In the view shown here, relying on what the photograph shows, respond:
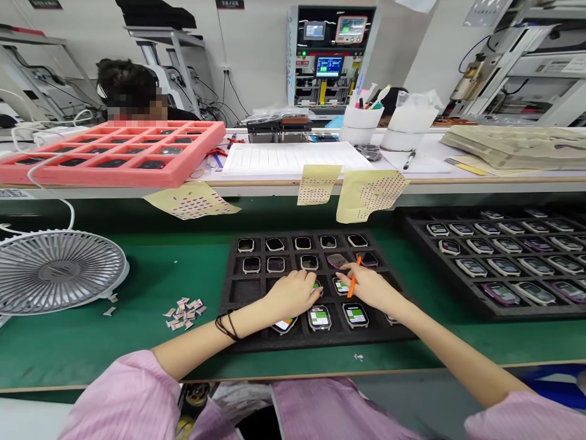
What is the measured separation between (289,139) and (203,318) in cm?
65.1

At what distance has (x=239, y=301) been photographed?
379 millimetres

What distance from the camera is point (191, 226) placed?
652mm

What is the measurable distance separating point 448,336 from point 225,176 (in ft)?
1.53

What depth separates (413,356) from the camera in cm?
33.1

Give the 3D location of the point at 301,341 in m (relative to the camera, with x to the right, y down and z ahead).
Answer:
(0.014, 0.254, 0.314)

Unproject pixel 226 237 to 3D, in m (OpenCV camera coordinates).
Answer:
(-0.173, 0.062, 0.518)

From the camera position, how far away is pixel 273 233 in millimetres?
536

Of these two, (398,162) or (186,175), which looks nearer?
(186,175)

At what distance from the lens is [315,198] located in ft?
1.37

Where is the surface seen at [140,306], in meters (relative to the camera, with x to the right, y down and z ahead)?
(-0.304, 0.227, 0.383)

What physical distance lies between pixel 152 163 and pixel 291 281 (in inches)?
14.20

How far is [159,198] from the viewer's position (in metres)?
0.39

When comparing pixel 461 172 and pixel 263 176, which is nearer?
pixel 263 176

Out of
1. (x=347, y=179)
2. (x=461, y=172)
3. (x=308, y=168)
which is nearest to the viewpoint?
(x=308, y=168)

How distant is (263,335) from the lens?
1.071 feet

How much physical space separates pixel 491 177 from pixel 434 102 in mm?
226

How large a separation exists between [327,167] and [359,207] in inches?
6.16

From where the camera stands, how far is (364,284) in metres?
0.34

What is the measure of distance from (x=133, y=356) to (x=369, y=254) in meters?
0.47

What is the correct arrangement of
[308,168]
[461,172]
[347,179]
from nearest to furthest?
[308,168], [347,179], [461,172]

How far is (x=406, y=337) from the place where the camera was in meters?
0.33
